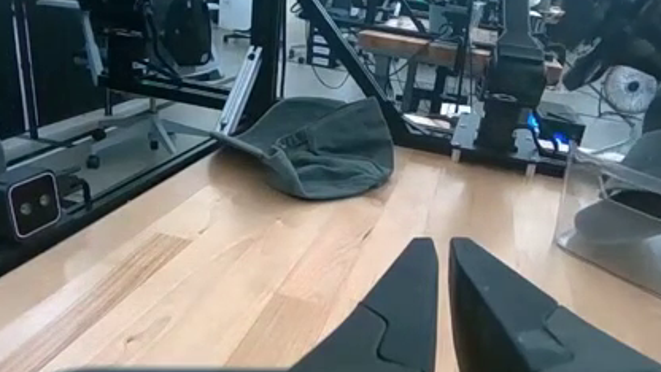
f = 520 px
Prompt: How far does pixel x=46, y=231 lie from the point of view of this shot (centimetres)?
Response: 46.0

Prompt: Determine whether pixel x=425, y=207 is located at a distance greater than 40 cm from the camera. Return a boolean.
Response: true

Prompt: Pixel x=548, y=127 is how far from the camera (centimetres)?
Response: 82.4

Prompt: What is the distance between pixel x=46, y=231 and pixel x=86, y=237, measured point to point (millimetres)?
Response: 30

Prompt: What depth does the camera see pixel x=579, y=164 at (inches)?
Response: 19.2

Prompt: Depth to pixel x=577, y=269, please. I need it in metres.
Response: 0.507

